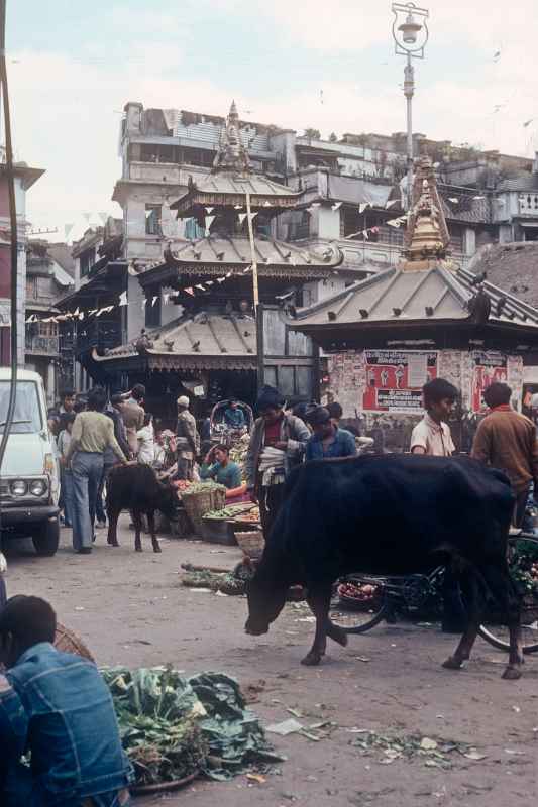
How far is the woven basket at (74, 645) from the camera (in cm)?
490.2
